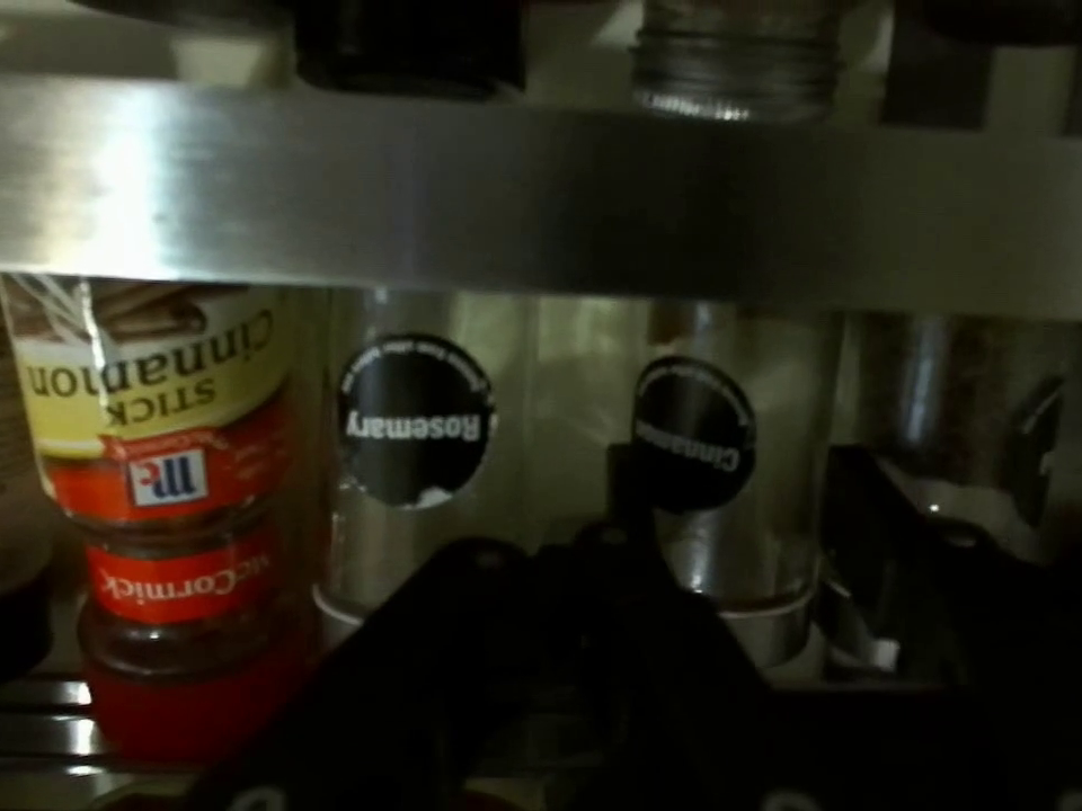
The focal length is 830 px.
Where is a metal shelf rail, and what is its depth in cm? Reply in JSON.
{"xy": [529, 193], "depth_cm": 10.9}
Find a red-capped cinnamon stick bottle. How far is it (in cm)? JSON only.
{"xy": [158, 417], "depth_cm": 13.6}
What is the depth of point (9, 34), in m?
0.176
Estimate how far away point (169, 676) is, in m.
0.159
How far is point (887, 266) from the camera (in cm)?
11.4
